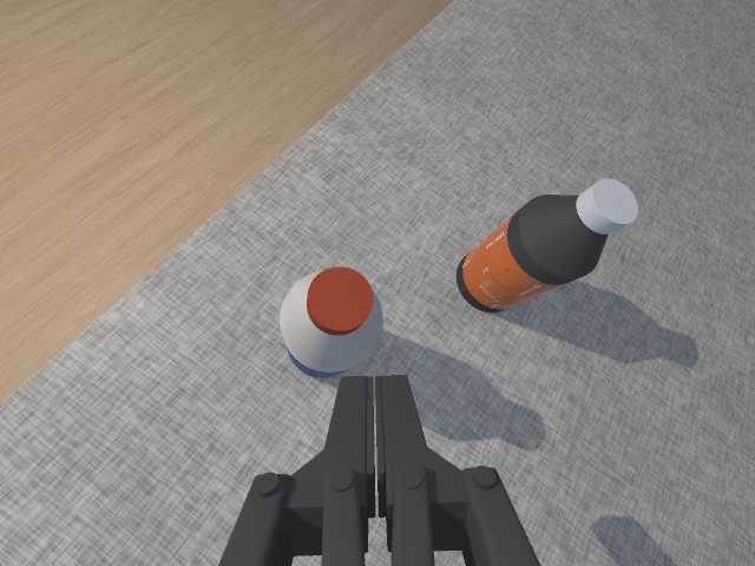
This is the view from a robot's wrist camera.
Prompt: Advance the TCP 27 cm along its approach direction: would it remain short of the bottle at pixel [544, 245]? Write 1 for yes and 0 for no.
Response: 0

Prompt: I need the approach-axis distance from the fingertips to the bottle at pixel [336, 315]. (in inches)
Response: About 1.9 in.

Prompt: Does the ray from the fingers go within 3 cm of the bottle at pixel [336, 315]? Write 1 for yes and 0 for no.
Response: 1

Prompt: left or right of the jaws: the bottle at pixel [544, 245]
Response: For the bottle at pixel [544, 245], it's right.

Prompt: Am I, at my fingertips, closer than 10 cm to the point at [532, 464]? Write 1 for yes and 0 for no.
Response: 0

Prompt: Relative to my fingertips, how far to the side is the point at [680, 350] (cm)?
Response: Should be 32.2 cm to the right.

